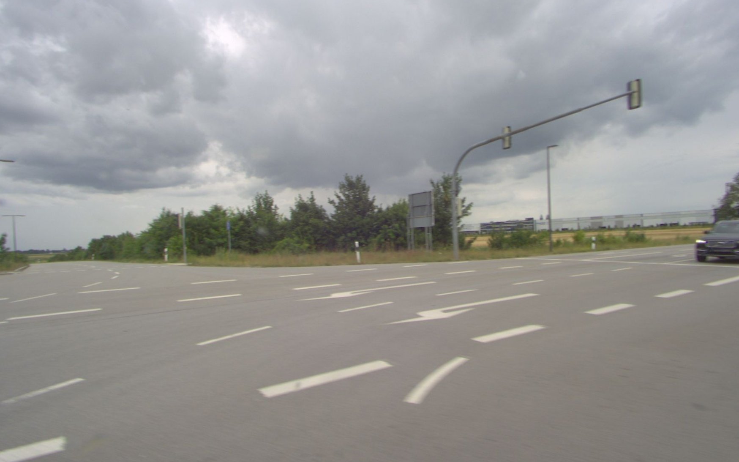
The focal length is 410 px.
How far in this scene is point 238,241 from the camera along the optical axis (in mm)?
33462

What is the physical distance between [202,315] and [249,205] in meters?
28.5

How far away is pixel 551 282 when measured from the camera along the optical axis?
11936 millimetres

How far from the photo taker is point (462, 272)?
49.9 feet

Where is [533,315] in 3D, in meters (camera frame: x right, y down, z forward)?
(2.85, 1.41, 7.27)

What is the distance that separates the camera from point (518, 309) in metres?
7.82

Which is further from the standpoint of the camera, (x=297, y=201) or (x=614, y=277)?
(x=297, y=201)

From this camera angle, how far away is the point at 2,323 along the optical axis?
7.15 meters

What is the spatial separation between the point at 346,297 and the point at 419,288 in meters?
2.29

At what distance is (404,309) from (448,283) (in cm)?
432

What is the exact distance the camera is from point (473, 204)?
104 ft

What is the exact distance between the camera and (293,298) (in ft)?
31.3

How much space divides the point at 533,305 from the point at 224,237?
2904 centimetres

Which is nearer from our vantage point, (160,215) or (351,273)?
(351,273)

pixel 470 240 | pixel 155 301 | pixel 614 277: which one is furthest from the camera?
pixel 470 240

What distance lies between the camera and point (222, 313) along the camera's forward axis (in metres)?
7.72

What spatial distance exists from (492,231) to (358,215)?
10860 mm

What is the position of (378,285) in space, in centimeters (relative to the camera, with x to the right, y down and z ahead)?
(25, 147, 1150)

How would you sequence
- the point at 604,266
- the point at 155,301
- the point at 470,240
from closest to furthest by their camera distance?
the point at 155,301 < the point at 604,266 < the point at 470,240

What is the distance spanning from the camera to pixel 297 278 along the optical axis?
13942 mm

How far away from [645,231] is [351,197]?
3770cm

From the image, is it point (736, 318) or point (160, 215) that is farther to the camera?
point (160, 215)

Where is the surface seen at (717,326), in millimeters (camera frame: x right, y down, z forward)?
(5231, 1391, 6363)
